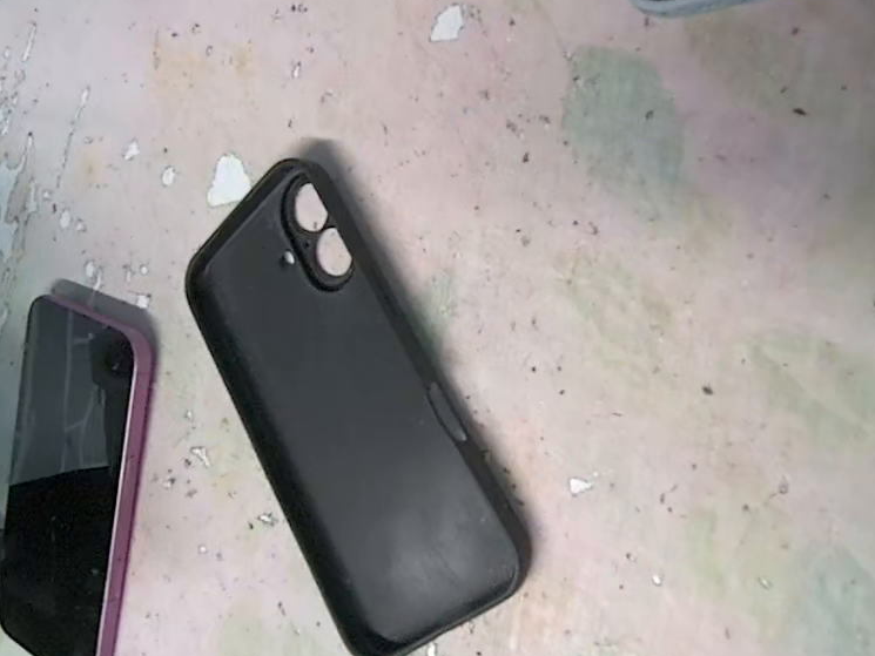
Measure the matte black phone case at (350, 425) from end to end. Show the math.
True size: about 15.5 cm
Opposite edges: (236, 208), (455, 624)
Apparent size = sqrt((455 - 236)^2 + (624 - 208)^2) = 470 px
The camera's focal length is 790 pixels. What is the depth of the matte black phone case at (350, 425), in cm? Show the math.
Distance = focal length * true size / apparent size = 790 * 15.5 / 470 = 26.1 cm
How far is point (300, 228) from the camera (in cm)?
27.7
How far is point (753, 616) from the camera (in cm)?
20.7
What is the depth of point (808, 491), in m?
0.20
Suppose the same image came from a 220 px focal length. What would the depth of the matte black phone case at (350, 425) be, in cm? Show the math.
Distance = focal length * true size / apparent size = 220 * 15.5 / 470 = 7.3 cm
